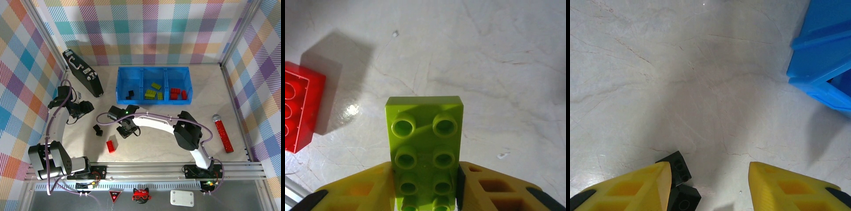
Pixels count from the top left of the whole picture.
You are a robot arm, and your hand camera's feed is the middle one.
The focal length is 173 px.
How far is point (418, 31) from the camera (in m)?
0.128
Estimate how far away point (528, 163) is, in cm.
15.5
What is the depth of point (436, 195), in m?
0.086
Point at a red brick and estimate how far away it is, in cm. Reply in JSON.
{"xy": [300, 110], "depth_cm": 13.1}
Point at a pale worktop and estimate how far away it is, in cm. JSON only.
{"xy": [495, 66], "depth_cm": 13.2}
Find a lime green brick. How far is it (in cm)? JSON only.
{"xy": [425, 149], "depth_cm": 7.7}
